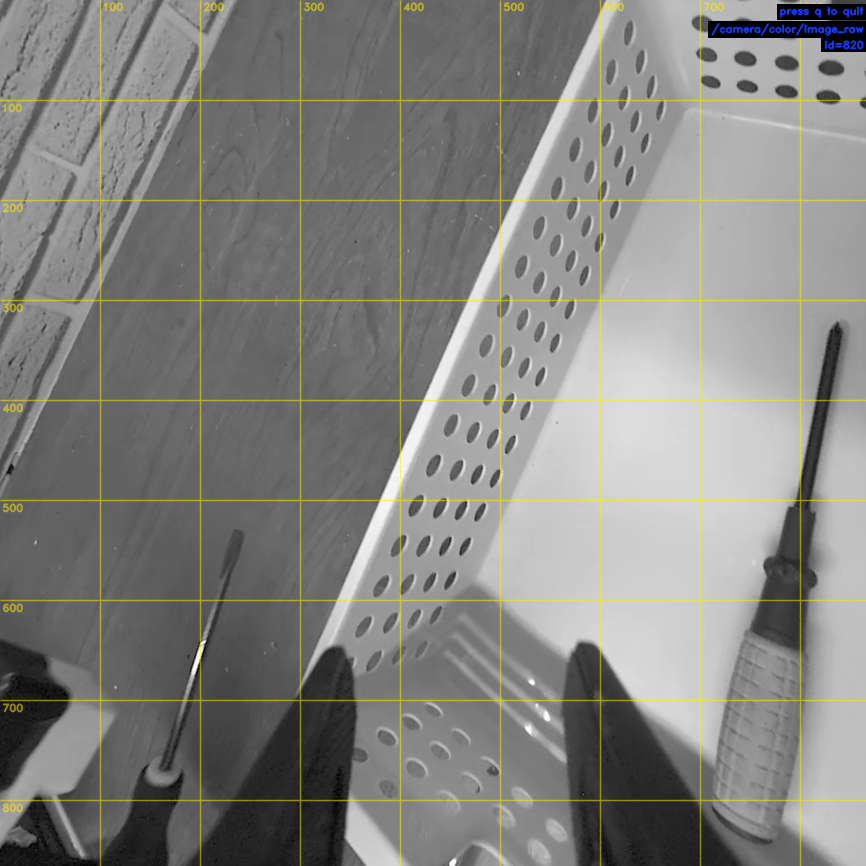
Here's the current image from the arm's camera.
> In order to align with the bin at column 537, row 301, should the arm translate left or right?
To center on the bin at column 537, row 301, the arm must translate right.
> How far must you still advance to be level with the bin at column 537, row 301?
The forward distance from the fingertips along the gripper's pointing direction to the bin at column 537, row 301 is 15.1 centimetres.
